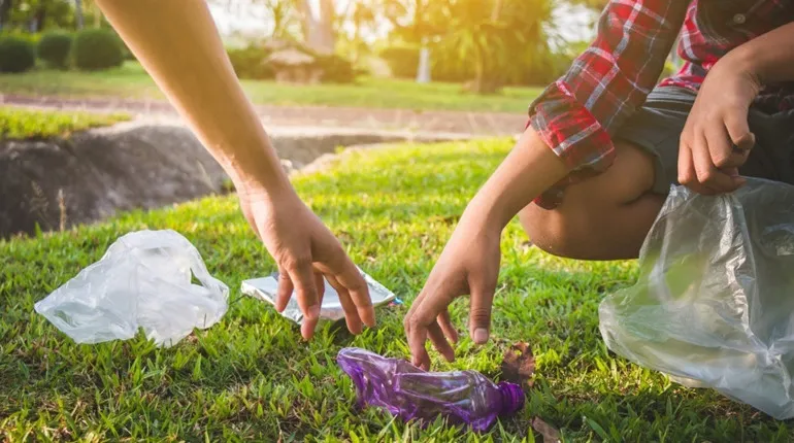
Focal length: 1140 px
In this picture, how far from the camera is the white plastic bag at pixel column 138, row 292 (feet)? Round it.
4
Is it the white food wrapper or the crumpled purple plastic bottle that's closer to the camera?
crumpled purple plastic bottle
